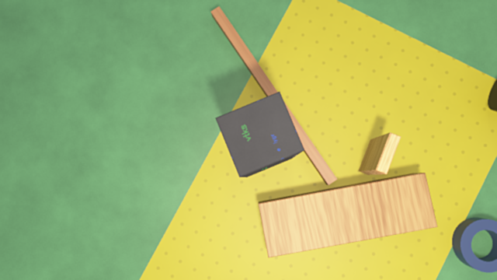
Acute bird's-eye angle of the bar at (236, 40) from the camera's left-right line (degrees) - 57 degrees
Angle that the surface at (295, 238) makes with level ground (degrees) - 0 degrees
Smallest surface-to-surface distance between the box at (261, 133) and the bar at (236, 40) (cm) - 0.6 centimeters
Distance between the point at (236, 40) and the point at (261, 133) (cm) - 17.5 centimeters
